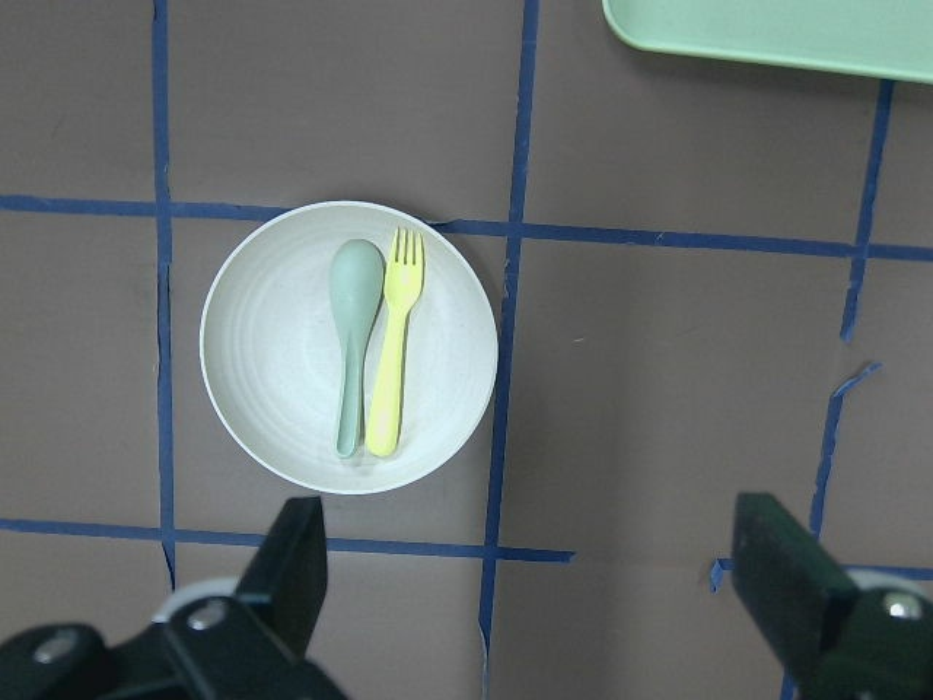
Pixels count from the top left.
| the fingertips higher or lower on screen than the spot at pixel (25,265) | Lower. |
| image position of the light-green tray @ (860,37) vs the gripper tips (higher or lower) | Higher. |
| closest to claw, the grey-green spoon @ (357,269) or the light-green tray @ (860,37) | The grey-green spoon. |
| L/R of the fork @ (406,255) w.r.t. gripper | Left. |
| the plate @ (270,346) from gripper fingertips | 35.6 cm. |
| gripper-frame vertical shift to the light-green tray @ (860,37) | Up by 17.8 cm. |
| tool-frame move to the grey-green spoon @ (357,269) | Left by 9.9 cm, up by 2.8 cm, forward by 30.8 cm. |
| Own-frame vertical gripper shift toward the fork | Up. |
